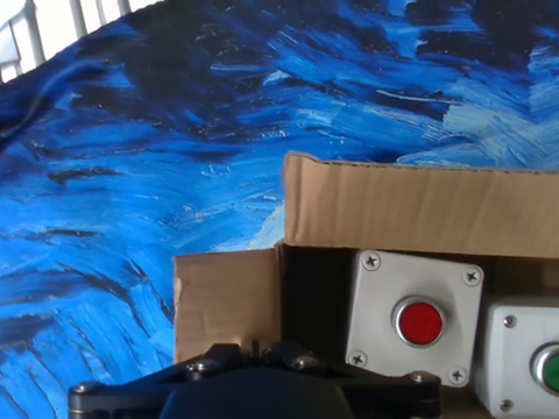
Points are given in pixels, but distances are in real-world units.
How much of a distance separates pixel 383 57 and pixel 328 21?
0.050m

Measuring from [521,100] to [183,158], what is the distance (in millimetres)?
257

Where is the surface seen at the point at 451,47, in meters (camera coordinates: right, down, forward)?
(0.128, -0.121, 0.398)

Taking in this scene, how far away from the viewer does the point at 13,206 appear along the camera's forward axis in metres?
0.416

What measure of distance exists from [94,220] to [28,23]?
0.541ft

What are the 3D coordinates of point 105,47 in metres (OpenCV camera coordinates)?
(-0.136, -0.127, 0.410)

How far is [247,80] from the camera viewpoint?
406 millimetres

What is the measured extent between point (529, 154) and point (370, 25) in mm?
152

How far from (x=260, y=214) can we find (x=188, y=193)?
0.193 feet

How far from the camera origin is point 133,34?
40.9 centimetres

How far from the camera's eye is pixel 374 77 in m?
0.401

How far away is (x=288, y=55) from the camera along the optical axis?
0.404 m

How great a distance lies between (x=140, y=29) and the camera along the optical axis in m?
0.409

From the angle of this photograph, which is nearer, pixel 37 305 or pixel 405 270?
pixel 405 270

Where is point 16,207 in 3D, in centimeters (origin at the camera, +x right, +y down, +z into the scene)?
(-20.9, -0.1, 41.6)

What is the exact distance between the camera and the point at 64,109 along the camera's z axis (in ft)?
1.351

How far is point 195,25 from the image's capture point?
0.407 m

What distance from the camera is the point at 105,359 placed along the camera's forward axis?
1.357 feet

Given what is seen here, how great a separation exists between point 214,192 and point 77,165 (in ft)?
0.366

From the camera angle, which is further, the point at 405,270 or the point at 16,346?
the point at 16,346

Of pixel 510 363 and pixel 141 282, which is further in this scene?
pixel 141 282
